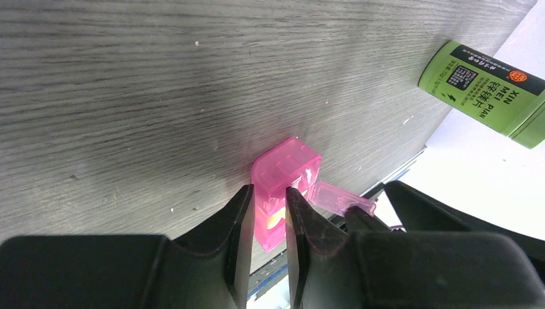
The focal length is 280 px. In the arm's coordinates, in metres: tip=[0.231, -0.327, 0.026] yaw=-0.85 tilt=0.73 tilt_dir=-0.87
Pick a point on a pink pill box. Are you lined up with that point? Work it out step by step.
Pink pill box: at (286, 167)
Spot straight below the gripper: (266, 189)
Gap right in the picture ≈ 0.011 m
Gap up in the picture ≈ 0.011 m
Picture right, in the arm's axes = (cos(yaw), sin(yaw)) = (cos(-0.85), sin(-0.85)) = (0.660, -0.751)
Picture up, in the arm's axes = (-sin(yaw), cos(yaw)) = (0.751, 0.660)
Move = gap right × picture right + gap up × picture up = 0.011 × (0.660, -0.751) + 0.011 × (0.751, 0.660) = (0.016, -0.001) m
New position = tip + move = (0.231, -0.327) + (0.016, -0.001) = (0.247, -0.328) m
Distance to move = √(0.016² + (-0.001)²) = 0.016 m
Lined up (within 0.02 m)? 0.016 < 0.02, so yes
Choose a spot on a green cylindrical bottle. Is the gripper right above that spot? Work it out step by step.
Green cylindrical bottle: at (489, 89)
Spot straight below the gripper: (266, 189)
Gap right in the picture ≈ 0.199 m
Gap up in the picture ≈ -0.010 m (measured parallel to the ground, though from here the point appears above the landing spot)
Picture right, in the arm's axes = (cos(yaw), sin(yaw)) = (cos(-0.85), sin(-0.85)) = (0.660, -0.751)
Picture up, in the arm's axes = (-sin(yaw), cos(yaw)) = (0.751, 0.660)
Move = gap right × picture right + gap up × picture up = 0.199 × (0.660, -0.751) + (-0.010) × (0.751, 0.660) = (0.124, -0.156) m
New position = tip + move = (0.231, -0.327) + (0.124, -0.156) = (0.355, -0.483) m
Distance to move = √(0.124² + (-0.156)²) = 0.199 m
Lined up (within 0.02 m)? 0.199 ≥ 0.02, so no
